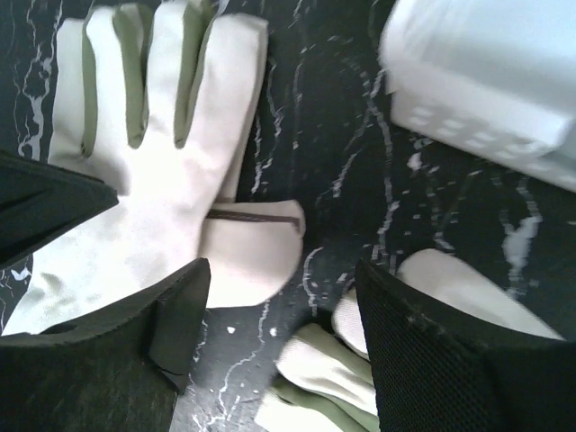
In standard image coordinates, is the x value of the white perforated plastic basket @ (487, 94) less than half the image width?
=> no
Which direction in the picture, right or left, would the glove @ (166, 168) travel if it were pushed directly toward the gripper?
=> right
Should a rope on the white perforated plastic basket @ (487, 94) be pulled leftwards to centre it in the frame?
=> yes
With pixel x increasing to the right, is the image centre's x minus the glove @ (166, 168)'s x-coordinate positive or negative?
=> positive
